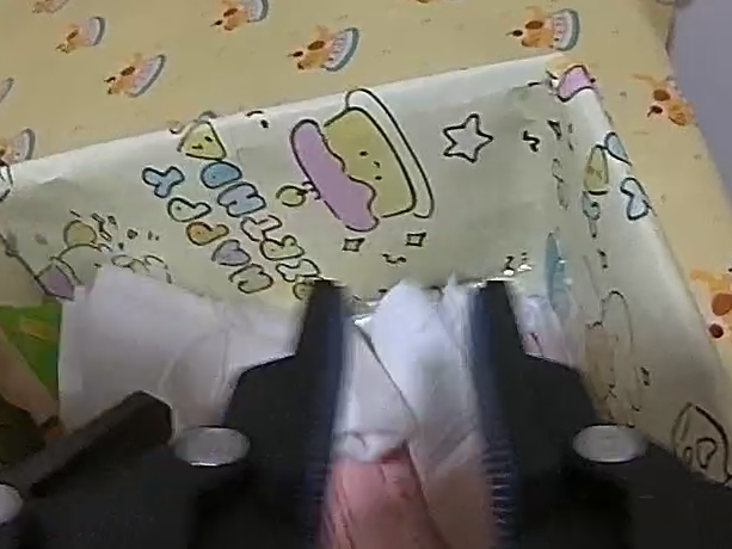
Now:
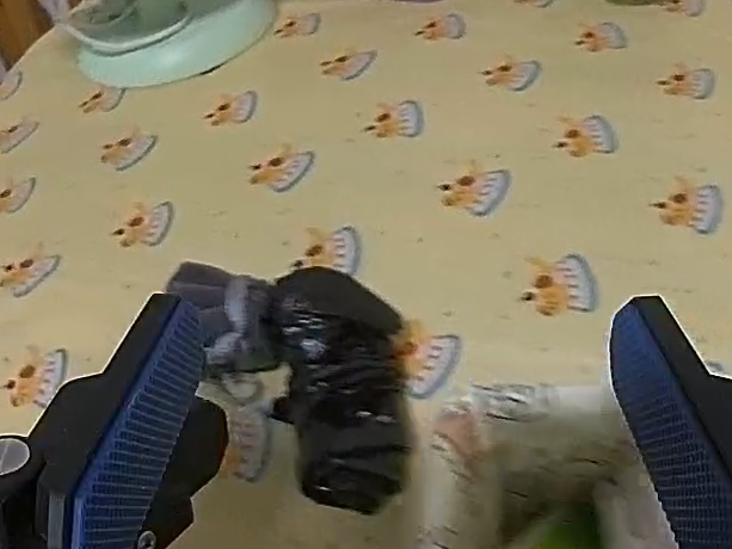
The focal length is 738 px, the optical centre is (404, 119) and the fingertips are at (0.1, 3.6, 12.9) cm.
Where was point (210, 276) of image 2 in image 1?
out of view
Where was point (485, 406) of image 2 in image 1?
out of view
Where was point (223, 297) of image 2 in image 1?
out of view
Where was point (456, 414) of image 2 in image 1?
out of view
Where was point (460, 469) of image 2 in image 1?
out of view
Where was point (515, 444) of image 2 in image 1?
[13, 231]
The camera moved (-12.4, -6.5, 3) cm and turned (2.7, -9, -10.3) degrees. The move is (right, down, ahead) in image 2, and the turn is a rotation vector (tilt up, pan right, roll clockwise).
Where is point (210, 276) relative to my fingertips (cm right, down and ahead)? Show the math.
In image 1: out of view, so can't triangulate
Estimated depth: about 31.9 cm
Right of the camera: about -8.7 cm
Down from the camera: about 7.0 cm
From the fingertips = (right, down, depth) - fingertips = (-8.7, 7.0, 31.9) - (0.1, 3.6, 12.9) = (-8.8, 3.4, 19.0) cm
Would closing now pinch that exact spot? no
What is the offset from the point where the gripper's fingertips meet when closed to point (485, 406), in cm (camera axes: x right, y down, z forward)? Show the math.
In image 1: out of view, so can't triangulate
Estimated depth: about 18.2 cm
Right of the camera: about 2.1 cm
Down from the camera: about 7.5 cm
From the fingertips = (right, down, depth) - fingertips = (2.1, 7.5, 18.2) - (0.1, 3.6, 12.9) = (2.0, 3.9, 5.3) cm
Would closing now pinch that exact spot? no
